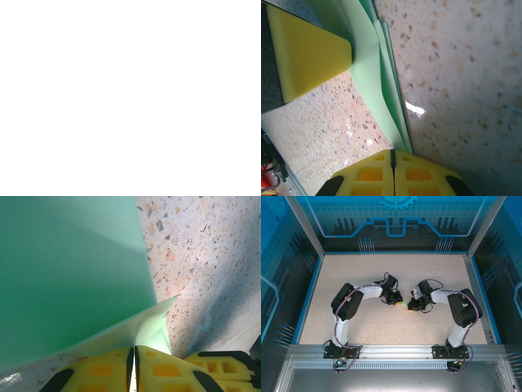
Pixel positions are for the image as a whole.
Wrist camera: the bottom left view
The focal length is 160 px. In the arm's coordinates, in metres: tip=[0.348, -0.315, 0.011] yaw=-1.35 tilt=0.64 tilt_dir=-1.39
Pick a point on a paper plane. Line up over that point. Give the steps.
Paper plane: at (69, 265)
Going straight down, the gripper lands at: (131, 351)
Error right in the image ≈ -0.026 m
Error up in the image ≈ 0.058 m
Image right, in the arm's axes = (cos(yaw), sin(yaw)) = (cos(-1.35), sin(-1.35)) = (0.219, -0.976)
Image up, in the arm's axes = (-sin(yaw), cos(yaw)) = (0.976, 0.219)
Move = error right * image right + error up * image up = -0.026 * (0.219, -0.976) + 0.058 * (0.976, 0.219) = (0.051, 0.038) m
Target = tip + move = (0.348, -0.315) + (0.051, 0.038) = (0.399, -0.277) m
Distance to move = sqrt(0.051^2 + 0.038^2) = 0.064 m
Already lined up (within 0.02 m)? 0.064 >= 0.02, so no
